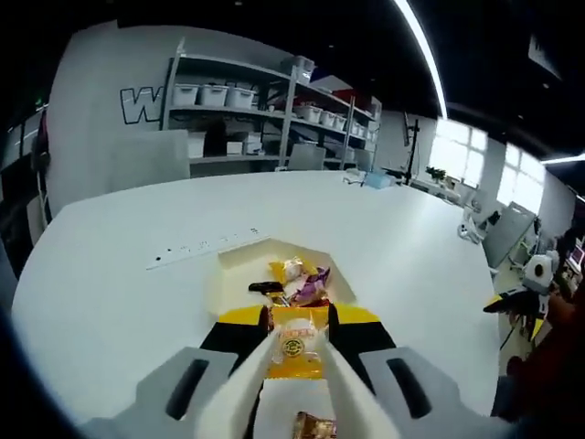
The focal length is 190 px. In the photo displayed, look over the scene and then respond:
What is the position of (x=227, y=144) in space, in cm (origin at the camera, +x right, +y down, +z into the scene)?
(-84.8, -93.3, 212.5)

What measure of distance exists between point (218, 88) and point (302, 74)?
1243 millimetres

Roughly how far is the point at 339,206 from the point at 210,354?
26.90 inches

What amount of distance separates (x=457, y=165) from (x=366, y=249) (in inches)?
218.44

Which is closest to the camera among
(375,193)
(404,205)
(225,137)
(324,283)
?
(324,283)

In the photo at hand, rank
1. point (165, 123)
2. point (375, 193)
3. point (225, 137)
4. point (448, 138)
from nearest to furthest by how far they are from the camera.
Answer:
point (375, 193) < point (165, 123) < point (225, 137) < point (448, 138)

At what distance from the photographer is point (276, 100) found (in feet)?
8.288

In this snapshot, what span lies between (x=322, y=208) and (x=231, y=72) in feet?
7.185

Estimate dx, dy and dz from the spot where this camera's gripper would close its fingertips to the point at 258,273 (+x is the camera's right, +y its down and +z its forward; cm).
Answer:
(-5.9, 3.5, 17.5)

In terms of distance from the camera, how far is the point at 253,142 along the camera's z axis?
2305 millimetres

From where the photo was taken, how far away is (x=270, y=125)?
2.672 metres

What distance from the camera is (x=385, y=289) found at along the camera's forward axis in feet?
1.011

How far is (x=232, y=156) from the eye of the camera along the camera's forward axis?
6.542 feet

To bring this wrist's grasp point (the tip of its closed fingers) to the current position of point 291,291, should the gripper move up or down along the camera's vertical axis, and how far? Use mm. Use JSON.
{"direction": "down", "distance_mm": 54}

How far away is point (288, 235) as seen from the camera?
17.58 inches

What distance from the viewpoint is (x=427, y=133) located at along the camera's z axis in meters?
4.028

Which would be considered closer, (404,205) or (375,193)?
(404,205)

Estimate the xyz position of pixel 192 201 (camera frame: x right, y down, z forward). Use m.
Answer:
(-0.335, -0.061, 0.557)

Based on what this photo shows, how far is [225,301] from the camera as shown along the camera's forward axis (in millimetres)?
234

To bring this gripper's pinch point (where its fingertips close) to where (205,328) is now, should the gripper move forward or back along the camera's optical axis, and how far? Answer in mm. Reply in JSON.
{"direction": "forward", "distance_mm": 70}

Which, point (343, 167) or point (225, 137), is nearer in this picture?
point (225, 137)

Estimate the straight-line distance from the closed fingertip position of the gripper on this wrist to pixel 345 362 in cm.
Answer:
7.3

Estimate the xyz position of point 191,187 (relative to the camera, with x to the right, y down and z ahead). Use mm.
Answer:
(-425, -135, 692)

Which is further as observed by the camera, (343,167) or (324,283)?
(343,167)

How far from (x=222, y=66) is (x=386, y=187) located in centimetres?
201.8

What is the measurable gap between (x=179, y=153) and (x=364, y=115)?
12.628ft

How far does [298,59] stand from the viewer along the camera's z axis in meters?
1.948
